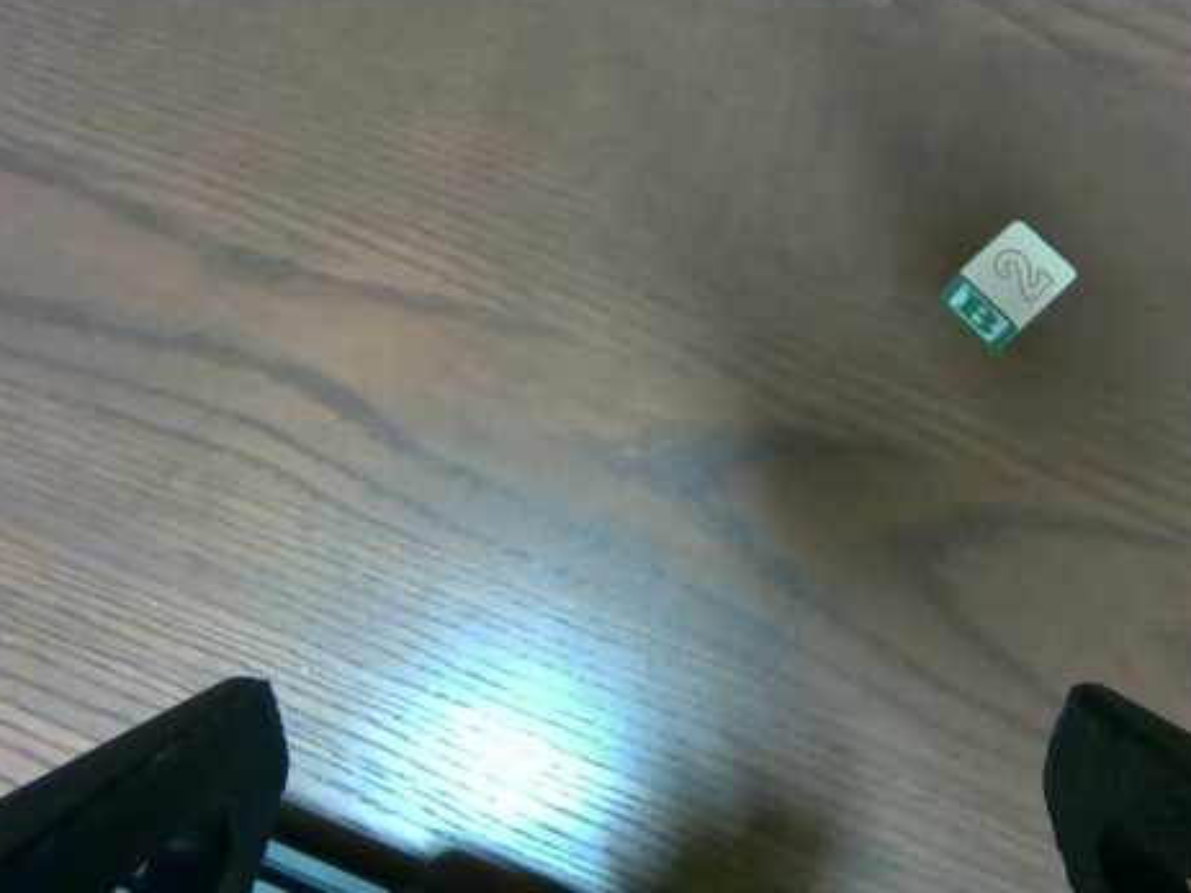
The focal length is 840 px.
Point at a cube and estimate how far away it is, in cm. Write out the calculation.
Location: (1014, 279)
Opposite edges: (968, 324), (1046, 246)
Apparent span = √((1046 - 968)² + (324 - 246)²) = 110 px
Actual span ≈ 3.8 cm
Depth = focal length · actual span / apparent span = 840 · 3.8 / 110 = 29.0 cm
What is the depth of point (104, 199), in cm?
35.6
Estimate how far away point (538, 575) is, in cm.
31.7
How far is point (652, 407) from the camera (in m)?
0.33
